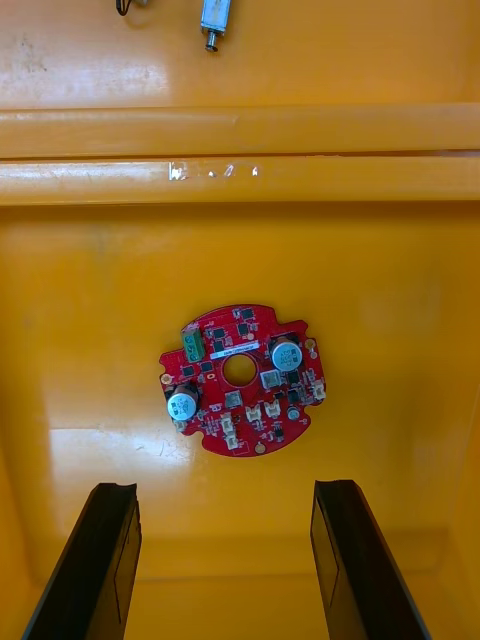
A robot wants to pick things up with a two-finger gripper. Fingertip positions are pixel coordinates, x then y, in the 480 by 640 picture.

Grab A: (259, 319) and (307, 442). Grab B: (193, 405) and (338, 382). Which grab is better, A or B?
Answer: A

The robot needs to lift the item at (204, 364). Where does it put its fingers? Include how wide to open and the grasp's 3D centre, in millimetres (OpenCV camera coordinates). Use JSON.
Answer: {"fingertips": [[185, 449], [199, 315]], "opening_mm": 88, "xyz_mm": [-22, 45, 228]}

